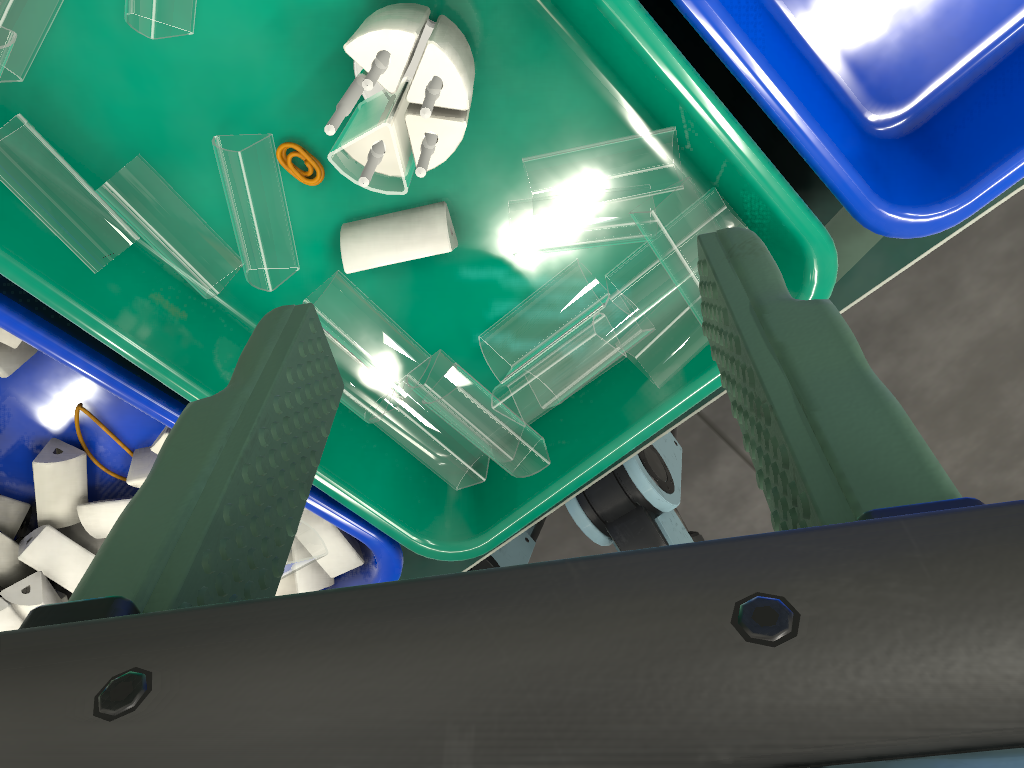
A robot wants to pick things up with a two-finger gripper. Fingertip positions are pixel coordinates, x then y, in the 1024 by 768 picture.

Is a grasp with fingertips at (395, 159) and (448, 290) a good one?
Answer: No

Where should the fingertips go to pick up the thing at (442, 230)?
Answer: [[309, 249], [488, 210]]

